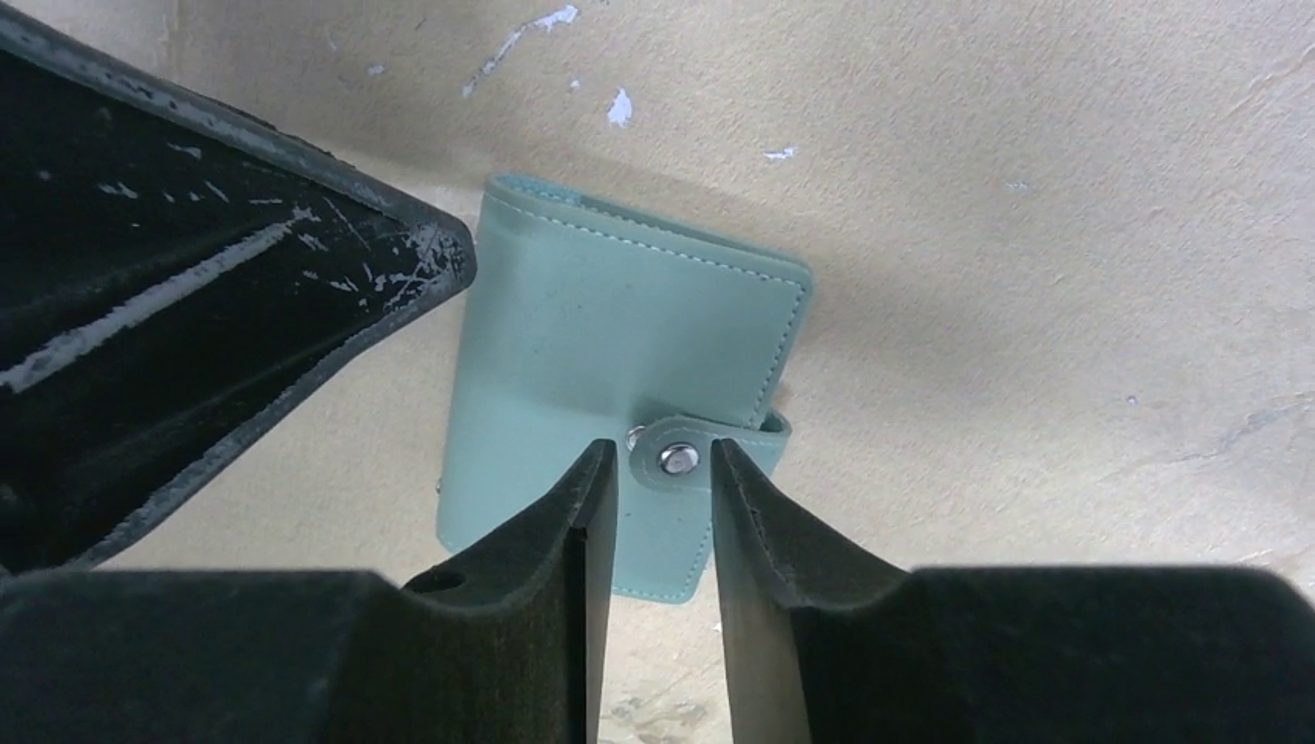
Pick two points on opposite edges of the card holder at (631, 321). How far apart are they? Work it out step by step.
Real size ≈ 8.2 cm
Edge pixels: (459, 356), (787, 438)
Size in the image = √((787 − 459)² + (438 − 356)²) = 338 px
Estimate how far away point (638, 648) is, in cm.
23.2
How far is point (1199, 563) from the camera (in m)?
0.207
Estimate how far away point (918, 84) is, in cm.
14.3
